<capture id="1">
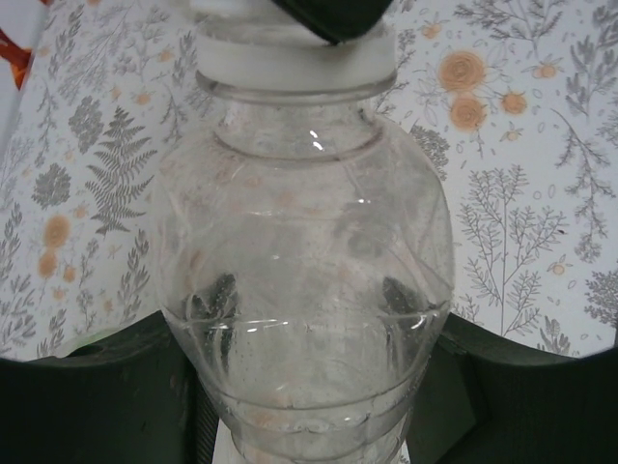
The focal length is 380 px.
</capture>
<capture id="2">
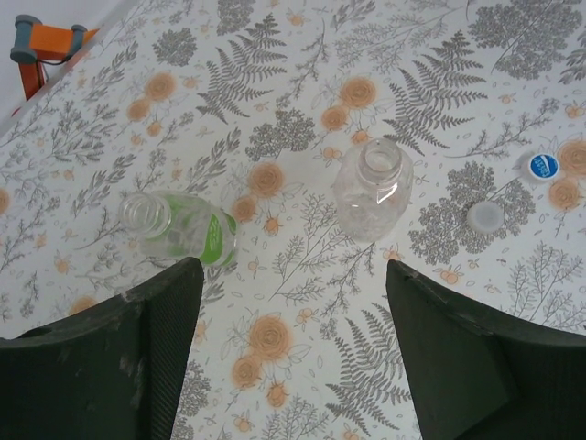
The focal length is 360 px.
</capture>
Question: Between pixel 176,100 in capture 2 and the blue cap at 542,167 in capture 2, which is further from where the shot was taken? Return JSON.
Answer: {"estimate": "pixel 176,100 in capture 2"}

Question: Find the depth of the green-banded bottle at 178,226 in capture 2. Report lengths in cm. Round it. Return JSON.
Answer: {"estimate_cm": 28}

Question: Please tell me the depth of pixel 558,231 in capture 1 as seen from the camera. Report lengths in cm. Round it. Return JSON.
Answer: {"estimate_cm": 31}

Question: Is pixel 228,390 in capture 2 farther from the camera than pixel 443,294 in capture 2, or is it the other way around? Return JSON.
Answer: {"estimate": "pixel 228,390 in capture 2"}

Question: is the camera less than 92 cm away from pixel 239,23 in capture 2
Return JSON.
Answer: {"estimate": true}

